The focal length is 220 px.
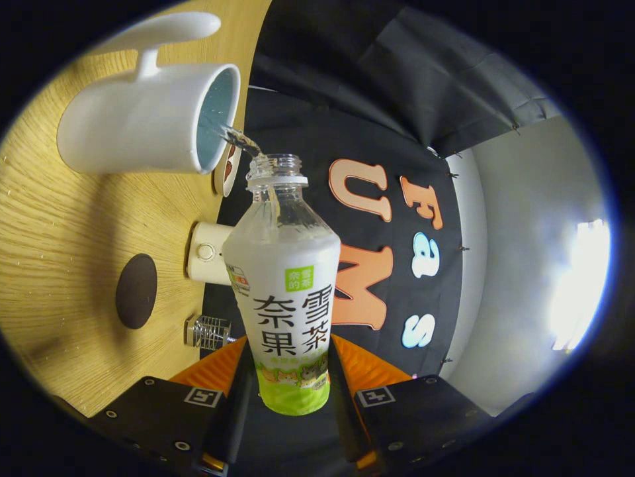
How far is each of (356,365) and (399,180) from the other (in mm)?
1059

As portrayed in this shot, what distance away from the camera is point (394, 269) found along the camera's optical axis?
0.825 metres

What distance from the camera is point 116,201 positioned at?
115mm

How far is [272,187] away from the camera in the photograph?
90 mm

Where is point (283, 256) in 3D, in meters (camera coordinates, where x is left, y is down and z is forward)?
(0.013, 0.008, 0.080)

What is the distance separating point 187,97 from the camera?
48 mm

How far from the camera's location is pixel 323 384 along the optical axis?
11.5 cm

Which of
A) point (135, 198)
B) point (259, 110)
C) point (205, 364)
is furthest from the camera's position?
point (259, 110)

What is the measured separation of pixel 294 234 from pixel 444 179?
1591 millimetres

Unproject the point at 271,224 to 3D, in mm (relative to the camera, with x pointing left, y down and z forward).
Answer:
(18, -6, 86)

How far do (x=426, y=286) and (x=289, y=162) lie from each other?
3.355 ft

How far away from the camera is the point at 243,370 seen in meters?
0.092

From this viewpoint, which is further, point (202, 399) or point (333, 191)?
point (333, 191)

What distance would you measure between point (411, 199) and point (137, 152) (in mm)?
1104

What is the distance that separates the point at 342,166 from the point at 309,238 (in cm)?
84.8

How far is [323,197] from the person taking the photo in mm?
777

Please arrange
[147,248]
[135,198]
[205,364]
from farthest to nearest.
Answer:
[147,248] > [135,198] > [205,364]

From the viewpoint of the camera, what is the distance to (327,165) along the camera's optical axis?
32.61 inches

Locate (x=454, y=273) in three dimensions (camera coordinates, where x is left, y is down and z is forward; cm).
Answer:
(-83.0, 22.3, 109.8)

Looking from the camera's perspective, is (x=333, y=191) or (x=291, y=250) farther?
(x=333, y=191)

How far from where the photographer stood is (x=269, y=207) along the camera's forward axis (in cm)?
9.0

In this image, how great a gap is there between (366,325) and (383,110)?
1195mm
